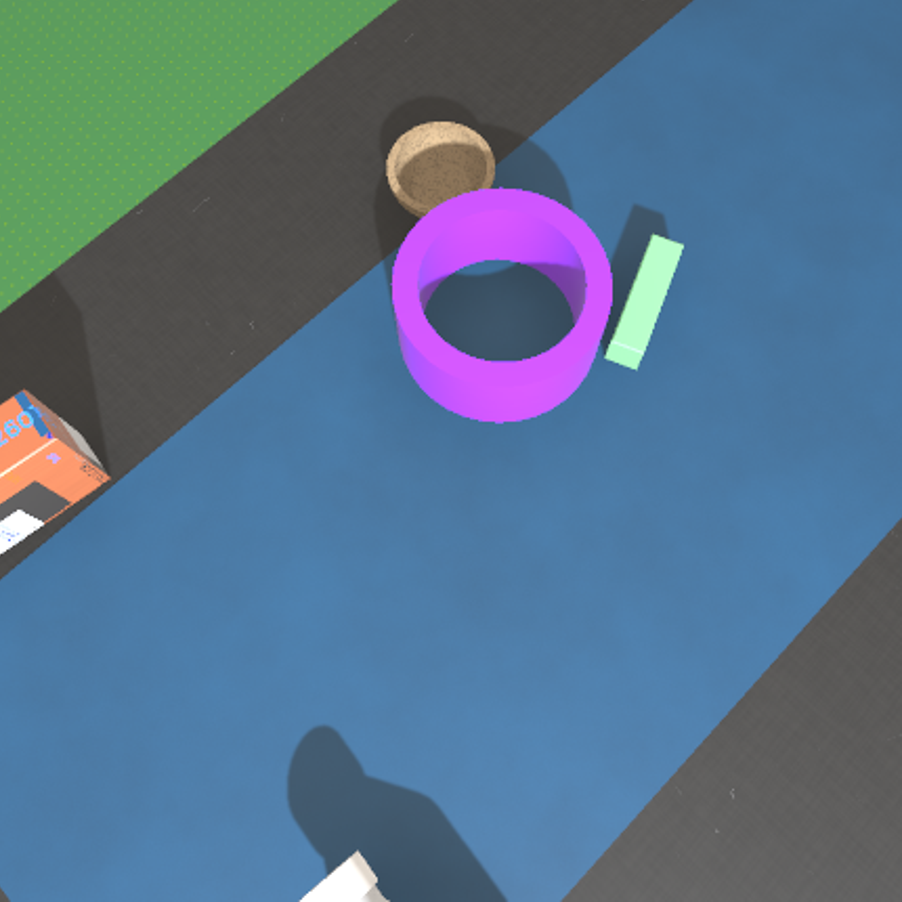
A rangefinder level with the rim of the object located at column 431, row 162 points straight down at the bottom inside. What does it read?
19 mm
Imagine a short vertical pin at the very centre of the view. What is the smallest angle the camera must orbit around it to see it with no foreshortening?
73 degrees
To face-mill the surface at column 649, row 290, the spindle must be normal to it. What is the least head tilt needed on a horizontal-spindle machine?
90 degrees
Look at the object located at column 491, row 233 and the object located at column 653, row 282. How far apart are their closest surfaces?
5 mm
